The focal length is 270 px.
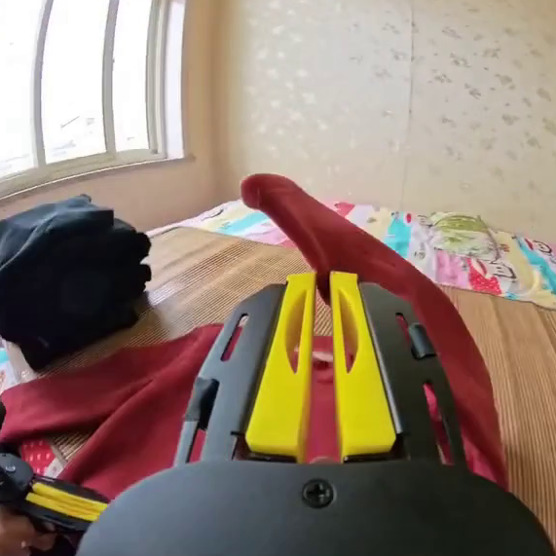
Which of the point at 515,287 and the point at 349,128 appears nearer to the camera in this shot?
the point at 515,287

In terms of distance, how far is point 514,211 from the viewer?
110.7 centimetres

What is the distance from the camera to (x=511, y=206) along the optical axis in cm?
110.8

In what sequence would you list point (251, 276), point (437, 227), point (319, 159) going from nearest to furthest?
point (251, 276) < point (437, 227) < point (319, 159)

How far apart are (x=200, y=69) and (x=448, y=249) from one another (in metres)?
1.987

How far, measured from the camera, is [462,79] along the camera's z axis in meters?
0.989

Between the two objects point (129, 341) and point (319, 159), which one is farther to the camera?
point (319, 159)

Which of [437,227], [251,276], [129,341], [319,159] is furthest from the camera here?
[319,159]

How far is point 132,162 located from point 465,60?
2.058 m

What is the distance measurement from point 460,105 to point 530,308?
1136 mm

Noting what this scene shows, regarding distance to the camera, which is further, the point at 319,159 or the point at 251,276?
the point at 319,159

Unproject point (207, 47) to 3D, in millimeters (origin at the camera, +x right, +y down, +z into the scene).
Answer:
(-578, -1673, 1578)

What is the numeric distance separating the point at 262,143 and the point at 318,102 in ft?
1.576

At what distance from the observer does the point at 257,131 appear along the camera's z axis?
174.0 centimetres

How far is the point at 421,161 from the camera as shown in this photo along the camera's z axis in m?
1.292

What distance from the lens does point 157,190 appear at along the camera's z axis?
166.6 cm

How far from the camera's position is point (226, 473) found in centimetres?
4.9

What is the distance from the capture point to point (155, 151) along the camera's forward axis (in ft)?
5.870

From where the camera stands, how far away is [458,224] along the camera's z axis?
1.097 m

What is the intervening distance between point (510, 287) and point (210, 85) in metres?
2.206

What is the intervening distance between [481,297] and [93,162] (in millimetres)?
2008

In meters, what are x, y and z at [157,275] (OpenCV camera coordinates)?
(-0.381, -0.010, 0.827)

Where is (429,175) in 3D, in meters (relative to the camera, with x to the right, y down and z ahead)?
(0.821, -0.575, 1.296)
